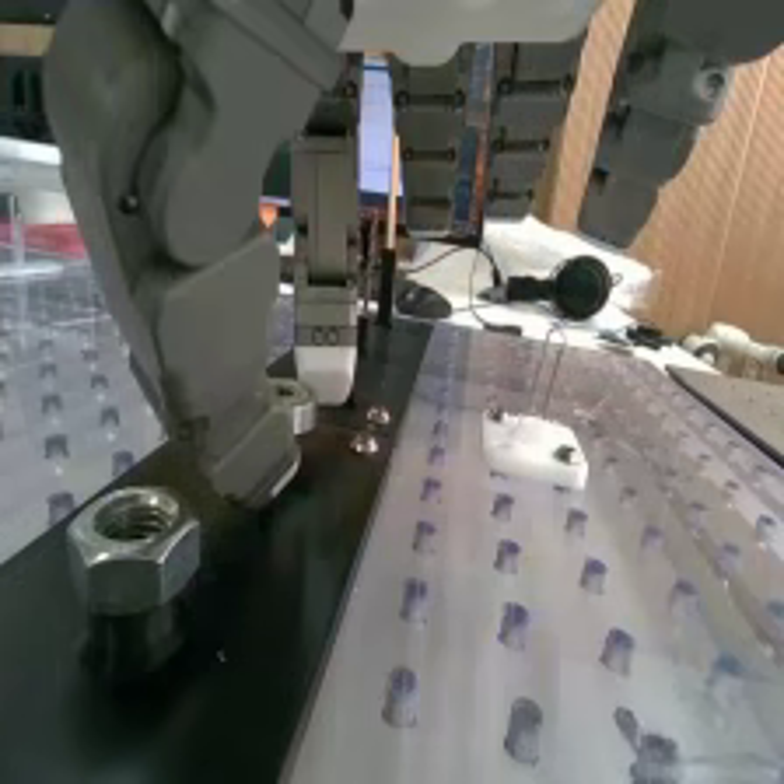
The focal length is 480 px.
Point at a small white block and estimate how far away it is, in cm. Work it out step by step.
Position in the image: (533, 449)
Edge pixels: (483, 440), (586, 460)
Size in pixels = sqrt((586 - 483)^2 + (460 - 440)^2) = 105 px
Real size ≈ 3.8 cm
Distance = focal length * real size / size in pixels = 480 * 3.8 / 105 = 17.4 cm
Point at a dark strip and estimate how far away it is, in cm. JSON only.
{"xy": [264, 596], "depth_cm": 10.1}
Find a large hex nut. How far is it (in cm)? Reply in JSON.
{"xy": [138, 544], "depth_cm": 7.7}
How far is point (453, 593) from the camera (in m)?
0.120
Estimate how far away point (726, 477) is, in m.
0.205
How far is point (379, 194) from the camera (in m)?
1.037
